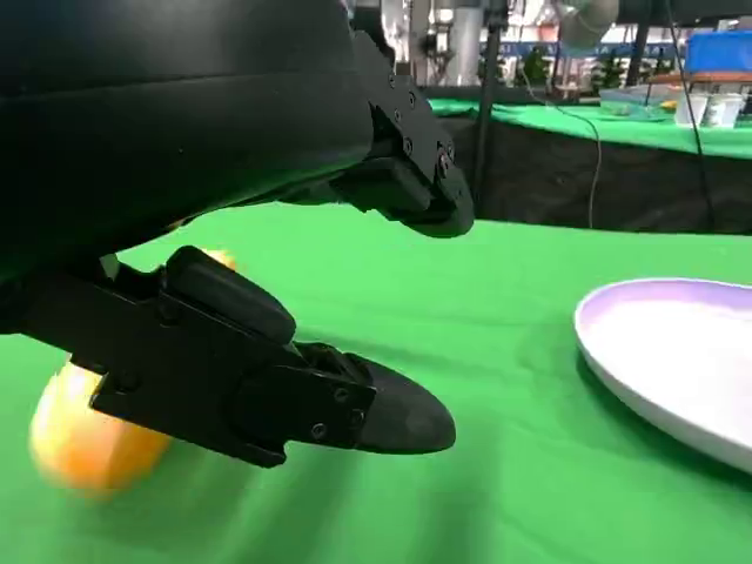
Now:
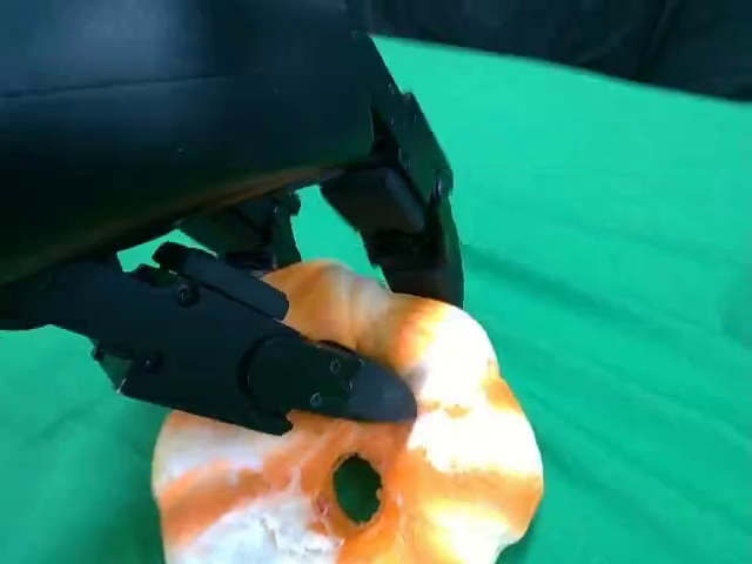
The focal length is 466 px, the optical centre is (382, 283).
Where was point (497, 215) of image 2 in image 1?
[359, 315]
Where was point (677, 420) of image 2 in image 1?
[489, 424]
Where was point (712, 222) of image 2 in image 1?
[511, 301]
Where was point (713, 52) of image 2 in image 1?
[519, 191]
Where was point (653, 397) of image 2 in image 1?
[474, 413]
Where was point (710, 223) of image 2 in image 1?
[510, 302]
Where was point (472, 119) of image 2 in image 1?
[337, 251]
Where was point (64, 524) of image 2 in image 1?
out of view
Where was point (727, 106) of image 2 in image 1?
[521, 226]
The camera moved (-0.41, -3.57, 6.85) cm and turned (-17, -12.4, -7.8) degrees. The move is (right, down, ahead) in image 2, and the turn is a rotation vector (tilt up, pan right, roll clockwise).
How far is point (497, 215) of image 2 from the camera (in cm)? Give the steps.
Match in image 1: (359, 315)
Lens distortion: small
Corrected for the turn = (359, 315) rotated by (17, 12.4, 7.8) degrees = (467, 178)
Shift in y = 178 - 215 = -37 px
Pixels from centre = 178 - 283 = -105 px
Depth = (focal length * move down - pixels from centre * move ahead) / shift = (466 * (-3.57) - (-105) * 6.85) / (-37) = (-1663.62 - (-719.25)) / (-37) = -944.37 / (-37) = 25.5 cm
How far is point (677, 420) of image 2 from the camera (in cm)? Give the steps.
Match in image 1: (489, 424)
Lens distortion: small
Corrected for the turn = (489, 424) rotated by (17, 12.4, 7.8) degrees = (583, 307)
Shift in y = 307 - 420 = -113 px
Pixels from centre = 307 - 283 = 24 px
Depth = (focal length * move down - pixels from centre * move ahead) / shift = (466 * (-3.57) - 24 * 6.85) / (-113) = (-1663.62 - 164.4) / (-113) = -1828.02 / (-113) = 16.2 cm
